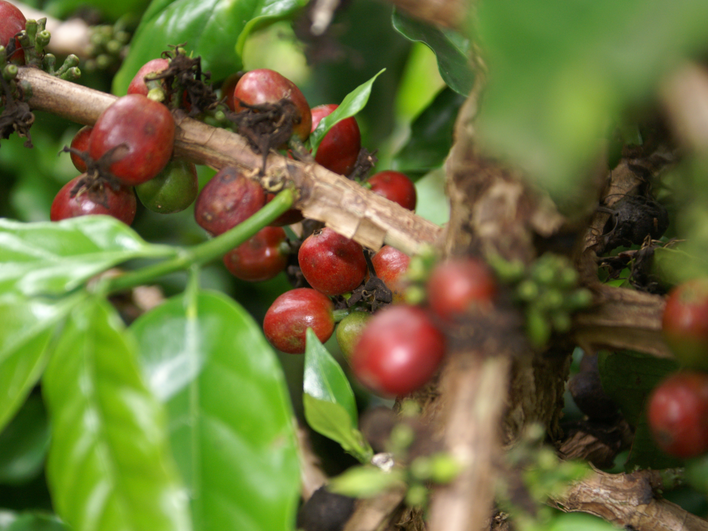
sensor-to-twig at pixel 471,439 distance	112 mm
the green leaf at pixel 330,400 depth	146 mm
camera depth of pixel 554,24	97 mm
nearest to cam (the red coffee cherry at pixel 397,351|the thin green stem at pixel 207,246)	The red coffee cherry
pixel 152,158 camera depth	153 mm
the thin green stem at pixel 207,246 to the red coffee cherry at pixel 397,351 straight line	43 mm
